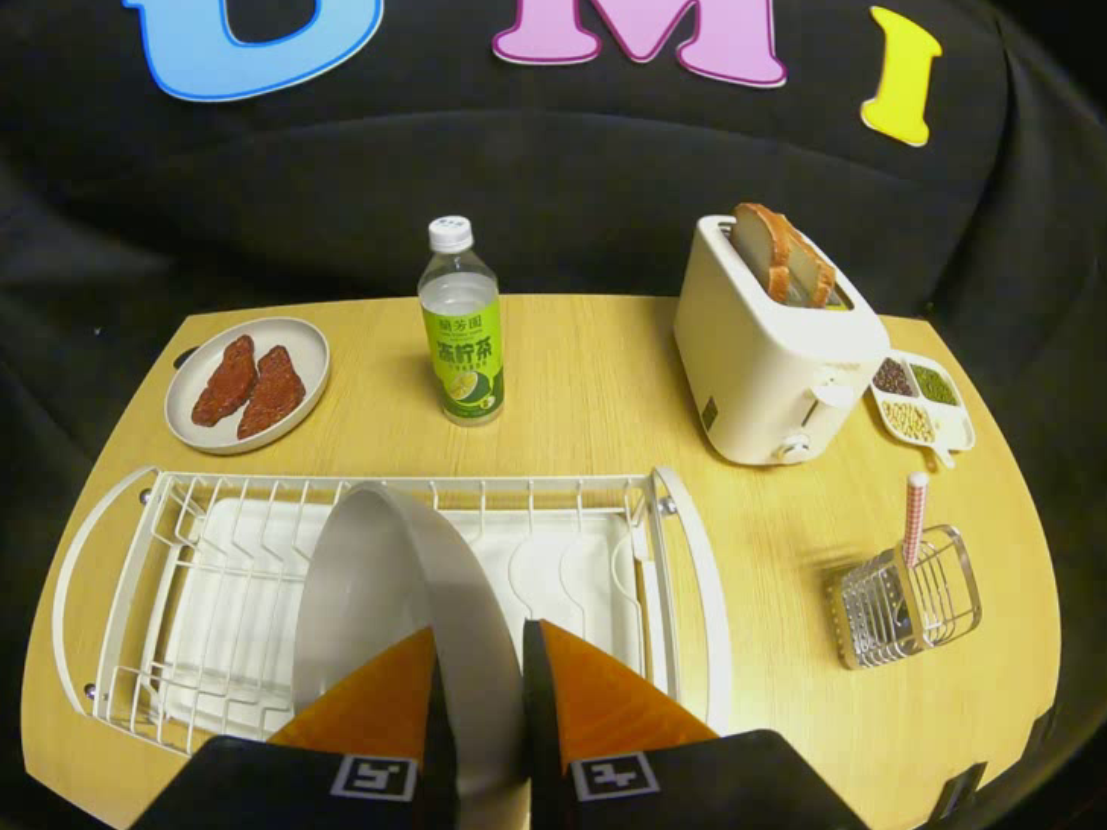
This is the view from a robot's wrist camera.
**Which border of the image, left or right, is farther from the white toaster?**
left

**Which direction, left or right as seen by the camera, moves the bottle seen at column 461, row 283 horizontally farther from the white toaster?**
left

